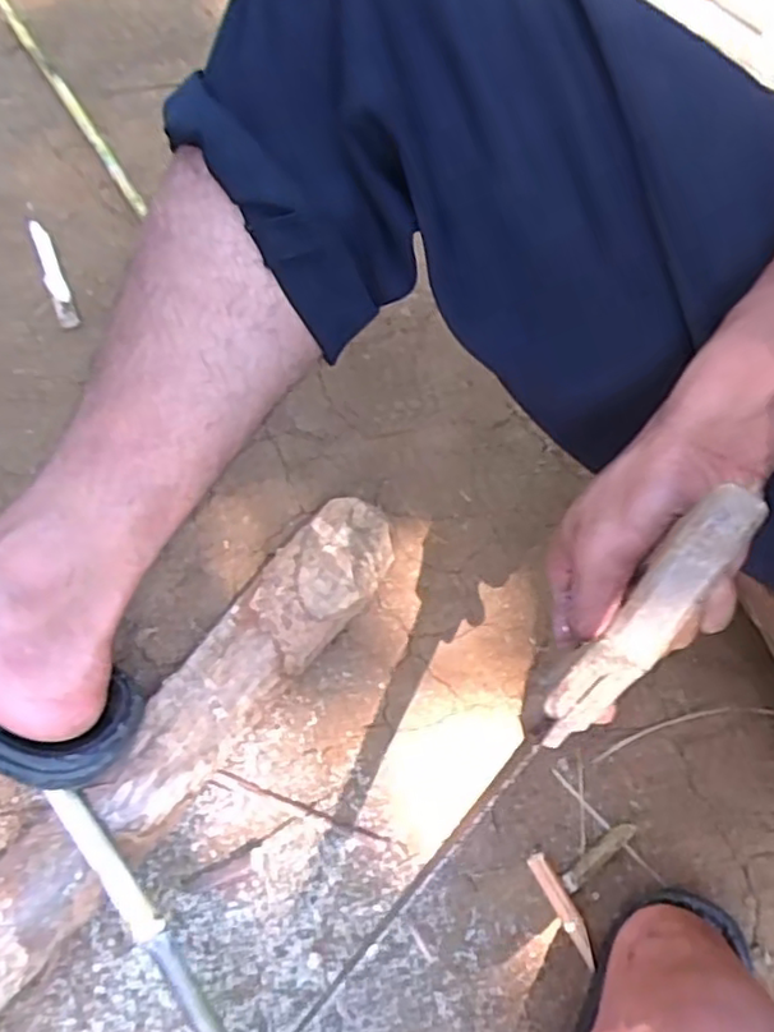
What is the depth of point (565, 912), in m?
0.495
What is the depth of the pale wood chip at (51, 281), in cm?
69.8
